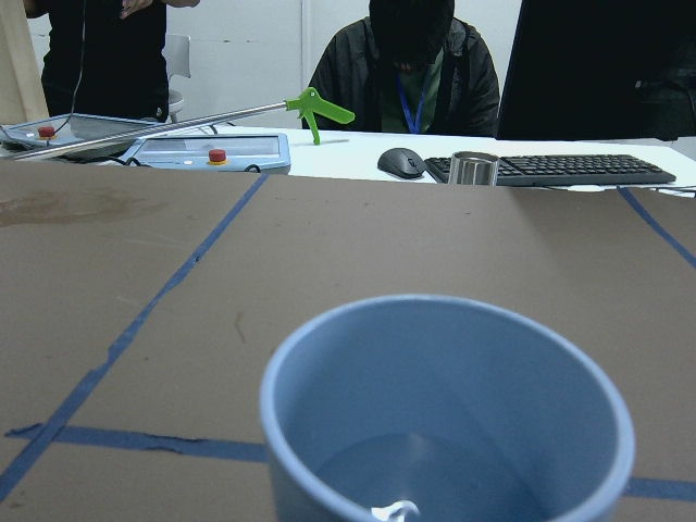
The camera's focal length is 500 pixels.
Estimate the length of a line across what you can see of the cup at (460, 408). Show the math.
Physical size ≈ 8.5 cm
Endpoints: (260, 408), (625, 408)
Size in pixels = 625 - 260 = 365 px
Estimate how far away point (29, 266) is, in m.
0.374
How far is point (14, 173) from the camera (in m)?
0.567
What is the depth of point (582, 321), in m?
0.330
